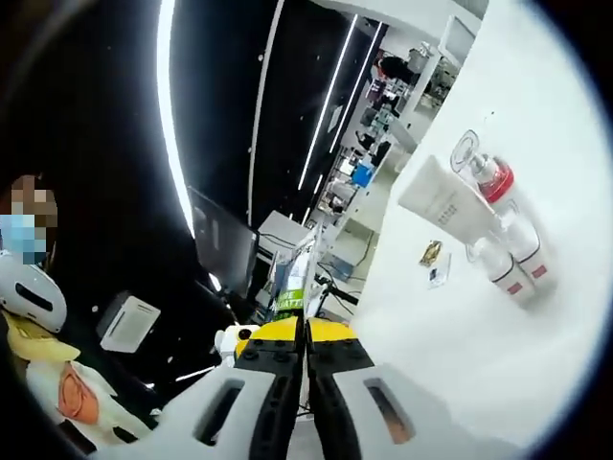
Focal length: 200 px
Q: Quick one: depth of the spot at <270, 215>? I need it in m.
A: 5.080 meters
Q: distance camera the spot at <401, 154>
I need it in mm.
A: 2311 millimeters
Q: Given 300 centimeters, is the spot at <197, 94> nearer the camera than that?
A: yes
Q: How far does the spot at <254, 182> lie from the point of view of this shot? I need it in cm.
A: 389.1 centimeters
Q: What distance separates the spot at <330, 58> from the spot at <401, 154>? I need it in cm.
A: 293.9 centimeters
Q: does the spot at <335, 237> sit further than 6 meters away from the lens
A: no
